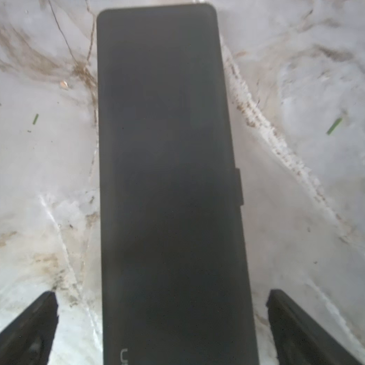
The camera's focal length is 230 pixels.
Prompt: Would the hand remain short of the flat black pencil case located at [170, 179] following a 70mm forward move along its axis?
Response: No

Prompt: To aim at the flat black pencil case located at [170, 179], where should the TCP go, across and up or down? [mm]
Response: 3mm right, then 33mm up

